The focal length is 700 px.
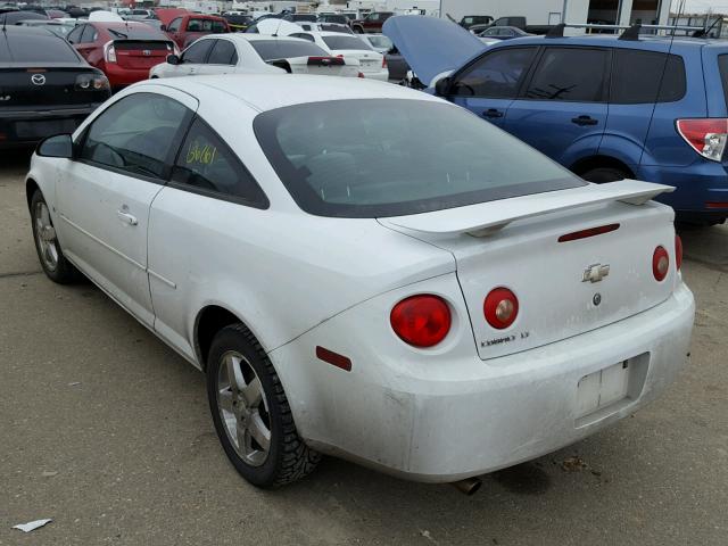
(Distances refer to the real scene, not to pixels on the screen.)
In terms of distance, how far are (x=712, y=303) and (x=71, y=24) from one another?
71.0ft

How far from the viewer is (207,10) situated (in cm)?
5475

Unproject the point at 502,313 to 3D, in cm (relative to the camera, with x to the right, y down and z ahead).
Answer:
(43, 13, 221)

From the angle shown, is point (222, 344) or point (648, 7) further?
point (648, 7)

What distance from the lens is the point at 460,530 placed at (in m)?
2.55

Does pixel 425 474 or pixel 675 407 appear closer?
pixel 425 474

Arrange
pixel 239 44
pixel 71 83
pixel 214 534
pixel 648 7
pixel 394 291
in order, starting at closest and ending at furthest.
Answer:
1. pixel 394 291
2. pixel 214 534
3. pixel 71 83
4. pixel 239 44
5. pixel 648 7

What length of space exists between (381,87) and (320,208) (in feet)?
4.18

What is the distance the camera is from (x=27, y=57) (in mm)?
7789

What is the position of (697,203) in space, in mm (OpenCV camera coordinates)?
(2475, -519, 5211)

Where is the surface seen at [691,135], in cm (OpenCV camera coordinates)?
(240, -101, 516)

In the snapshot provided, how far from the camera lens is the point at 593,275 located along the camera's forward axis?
2.41m

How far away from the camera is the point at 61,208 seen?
425 cm

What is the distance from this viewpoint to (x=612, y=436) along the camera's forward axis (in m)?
3.18

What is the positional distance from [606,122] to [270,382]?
4.20 metres

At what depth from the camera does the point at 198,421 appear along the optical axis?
3.22 metres

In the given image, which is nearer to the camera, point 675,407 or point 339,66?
point 675,407

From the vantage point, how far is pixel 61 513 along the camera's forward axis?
258 cm

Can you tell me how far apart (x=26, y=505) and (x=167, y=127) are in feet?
5.74

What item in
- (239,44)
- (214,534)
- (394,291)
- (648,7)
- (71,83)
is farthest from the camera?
(648,7)

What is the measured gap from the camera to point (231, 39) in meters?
11.2

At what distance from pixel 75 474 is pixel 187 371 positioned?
0.96 metres

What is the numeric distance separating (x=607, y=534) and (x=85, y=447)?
2119 millimetres
